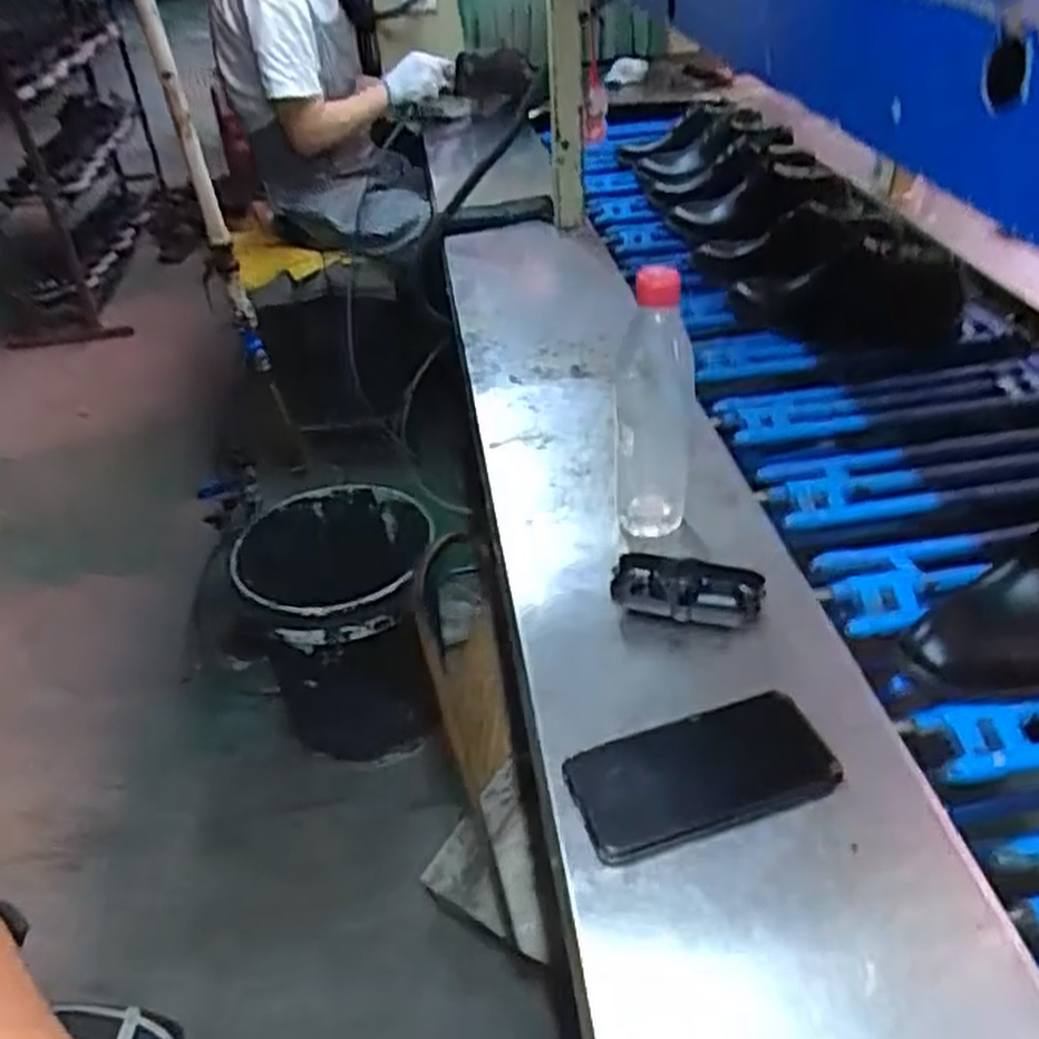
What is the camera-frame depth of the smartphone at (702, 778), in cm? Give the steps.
Opposite edges: (580, 815), (820, 736)
True size across the line of sight ≈ 15.8 cm
Size in pixels = sqrt((820 - 580)^2 + (815 - 736)^2) = 253 px
Focal length ≈ 890 px
Depth = focal length * true size / size in pixels = 890 * 15.8 / 253 = 55.6 cm
